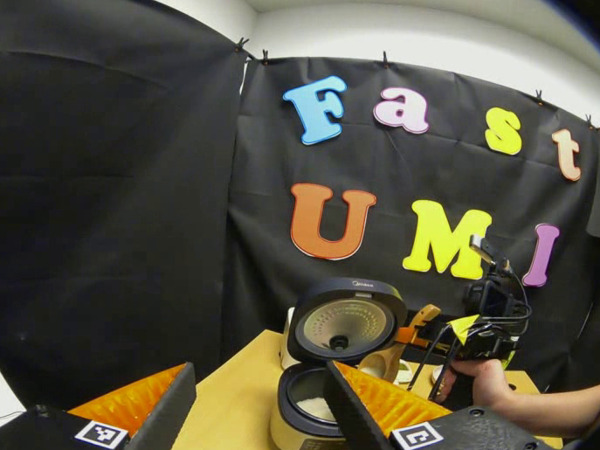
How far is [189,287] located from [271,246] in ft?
1.133

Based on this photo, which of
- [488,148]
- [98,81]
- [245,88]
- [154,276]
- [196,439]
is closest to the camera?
[196,439]

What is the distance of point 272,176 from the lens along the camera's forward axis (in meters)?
1.057

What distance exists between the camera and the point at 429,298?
0.916 metres

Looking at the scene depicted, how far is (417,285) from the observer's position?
93.4 cm

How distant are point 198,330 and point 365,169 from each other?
93.8 centimetres

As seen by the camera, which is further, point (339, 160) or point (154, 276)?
point (339, 160)

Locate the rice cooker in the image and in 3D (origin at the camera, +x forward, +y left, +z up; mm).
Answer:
(310,419), at (345, -28, -352)

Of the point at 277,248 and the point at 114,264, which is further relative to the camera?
the point at 277,248

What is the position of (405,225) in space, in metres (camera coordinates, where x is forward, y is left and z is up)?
(0.970, -0.388, 0.002)

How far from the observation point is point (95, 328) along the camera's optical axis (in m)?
0.589

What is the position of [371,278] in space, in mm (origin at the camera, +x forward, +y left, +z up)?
(970, -263, -214)

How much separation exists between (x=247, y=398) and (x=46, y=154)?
2.699 feet

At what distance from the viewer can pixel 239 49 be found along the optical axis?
96.6 centimetres

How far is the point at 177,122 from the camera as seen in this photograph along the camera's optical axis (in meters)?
0.788

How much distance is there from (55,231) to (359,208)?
0.965 m

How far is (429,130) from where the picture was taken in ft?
3.109

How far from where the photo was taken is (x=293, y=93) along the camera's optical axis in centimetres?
105.3
